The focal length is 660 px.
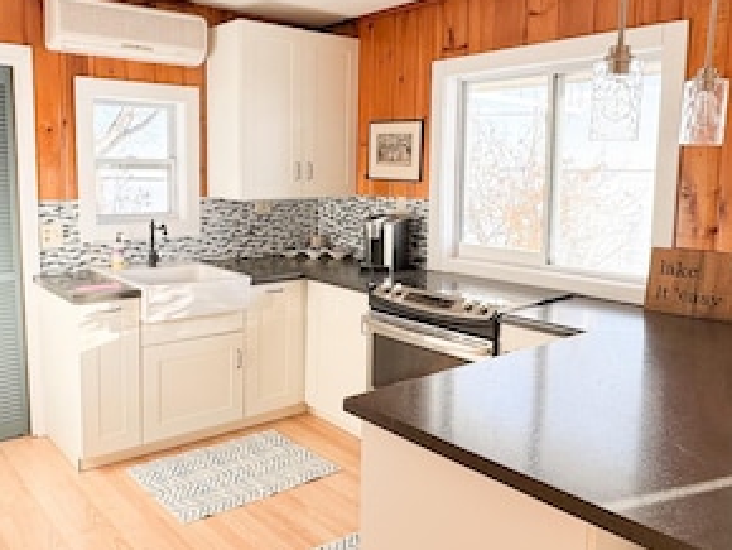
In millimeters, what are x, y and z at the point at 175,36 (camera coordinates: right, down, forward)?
(-1016, -1261, 3341)

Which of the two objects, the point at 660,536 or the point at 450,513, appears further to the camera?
the point at 450,513

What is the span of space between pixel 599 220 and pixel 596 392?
157cm

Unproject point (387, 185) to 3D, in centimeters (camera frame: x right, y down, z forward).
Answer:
(10, -54, 391)

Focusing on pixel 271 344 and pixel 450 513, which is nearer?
pixel 450 513

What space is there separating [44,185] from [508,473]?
2.78m

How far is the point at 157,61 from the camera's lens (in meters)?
3.45

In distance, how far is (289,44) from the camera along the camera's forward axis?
3.67 meters

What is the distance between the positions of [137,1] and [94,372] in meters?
1.93

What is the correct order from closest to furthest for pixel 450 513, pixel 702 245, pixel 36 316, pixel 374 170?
pixel 450 513 → pixel 702 245 → pixel 36 316 → pixel 374 170

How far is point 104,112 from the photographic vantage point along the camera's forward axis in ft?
11.1

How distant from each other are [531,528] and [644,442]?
0.30 meters

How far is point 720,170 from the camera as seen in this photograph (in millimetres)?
2631

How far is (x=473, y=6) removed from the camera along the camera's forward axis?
11.0 ft

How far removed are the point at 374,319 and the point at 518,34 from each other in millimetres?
1511

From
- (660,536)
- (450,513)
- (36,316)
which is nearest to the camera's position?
(660,536)

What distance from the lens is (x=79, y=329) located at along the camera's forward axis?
290 cm

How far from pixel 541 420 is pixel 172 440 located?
7.57 ft

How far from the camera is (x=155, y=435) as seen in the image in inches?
126

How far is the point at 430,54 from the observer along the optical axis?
3.57m

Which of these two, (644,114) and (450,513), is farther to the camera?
(644,114)

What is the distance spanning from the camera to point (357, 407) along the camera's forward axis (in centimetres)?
157

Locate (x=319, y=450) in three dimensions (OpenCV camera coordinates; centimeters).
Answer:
(-26, 88, 340)
